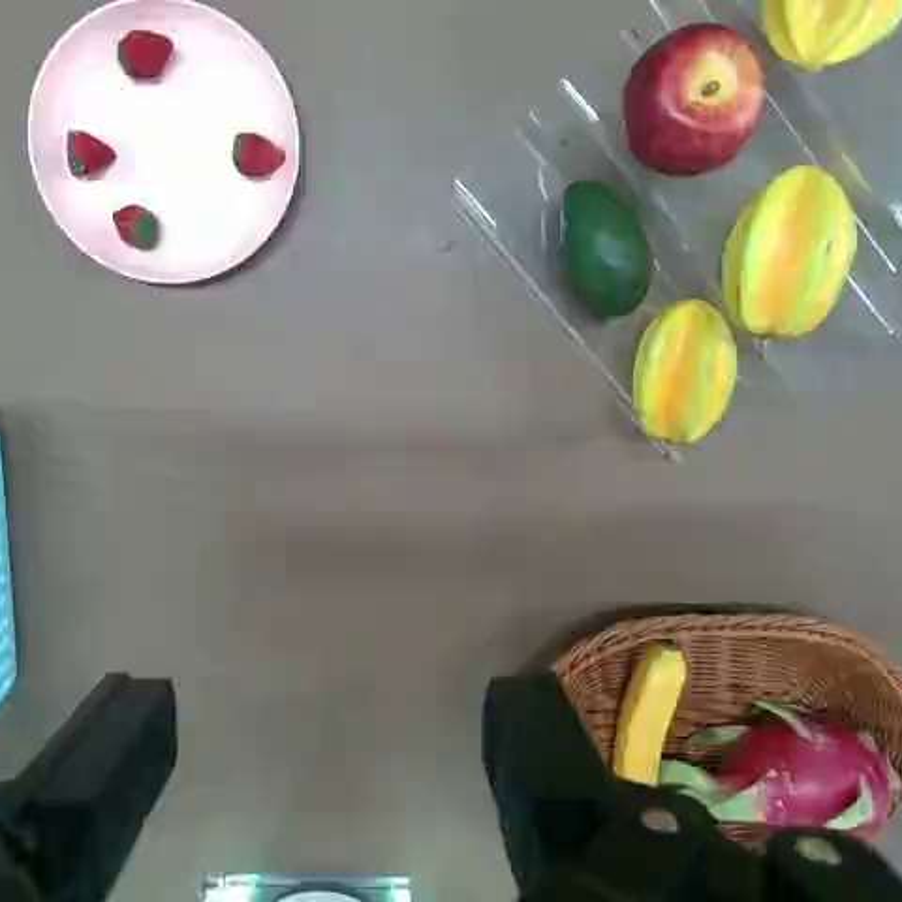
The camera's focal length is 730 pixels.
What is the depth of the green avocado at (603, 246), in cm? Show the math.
Actual span ≈ 9.4 cm
Endpoints: (581, 181), (625, 312)
Span in the image = √((625 − 581)² + (312 − 181)²) = 138 px
Distance = focal length × actual span ÷ span in the image = 730 × 9.4 ÷ 138 = 49.7 cm
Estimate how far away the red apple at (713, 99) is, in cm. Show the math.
Actual span ≈ 7.5 cm
Endpoints: (624, 99), (763, 99)
Span in the image = 763 − 624 = 139 px
Distance = focal length × actual span ÷ span in the image = 730 × 7.5 ÷ 139 = 39.4 cm
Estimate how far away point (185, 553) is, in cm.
62.3
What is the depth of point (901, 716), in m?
0.607
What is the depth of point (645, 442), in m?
0.608
